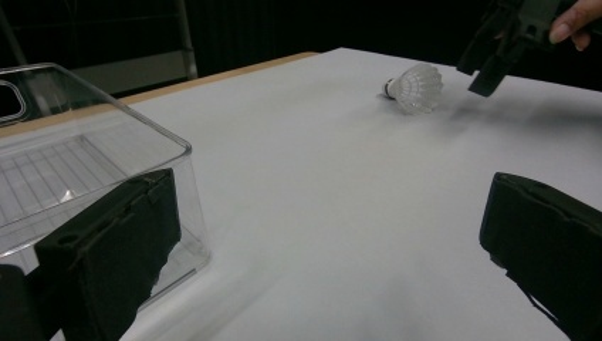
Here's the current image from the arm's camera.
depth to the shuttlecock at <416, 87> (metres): 0.395
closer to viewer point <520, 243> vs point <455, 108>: point <520, 243>
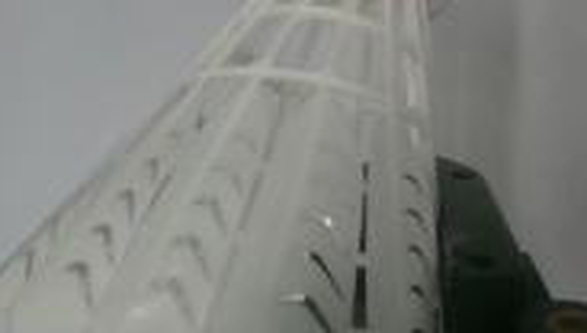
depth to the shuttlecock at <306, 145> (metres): 0.081
